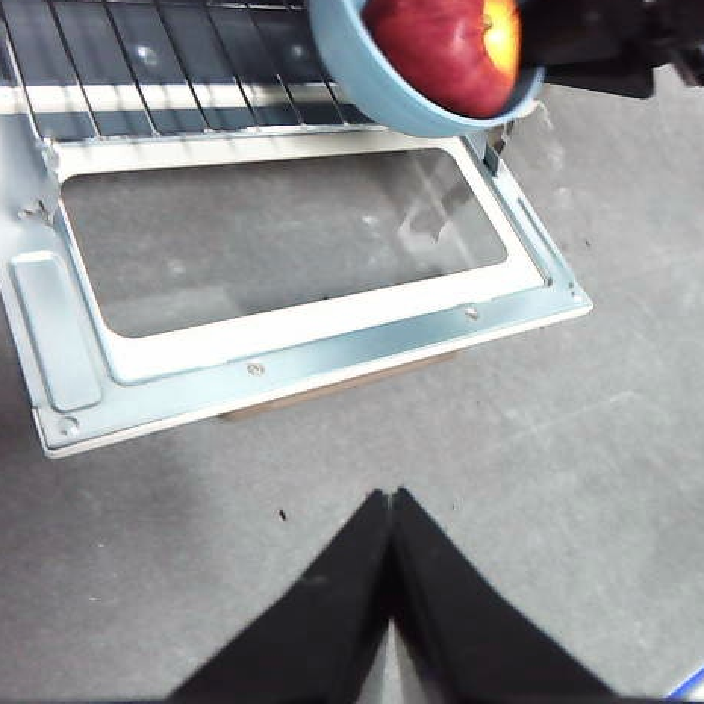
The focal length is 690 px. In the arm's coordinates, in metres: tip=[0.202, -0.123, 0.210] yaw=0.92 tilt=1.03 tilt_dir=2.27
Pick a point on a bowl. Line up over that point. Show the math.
Bowl: pixel (350, 70)
Spot straight below the gripper: (221, 695)
Offset right in the image: about 0.006 m
Offset up in the image: about 0.247 m
Image right, in the arm's axes = (cos(yaw), sin(yaw)) = (cos(0.92), sin(0.92)) = (0.606, 0.796)
Image up, in the arm's axes = (-sin(yaw), cos(yaw)) = (-0.796, 0.606)
Move = offset right * image right + offset up * image up = 0.006 * (0.606, 0.796) + 0.247 * (-0.796, 0.606) = (-0.193, 0.154) m
Goal = tip + move = (0.202, -0.123) + (-0.193, 0.154) = (0.009, 0.031) m
Distance to move = sqrt((-0.193)^2 + 0.154^2) = 0.247 m
Lined up to begin with (within 0.02 m)? 0.247 >= 0.02, so no
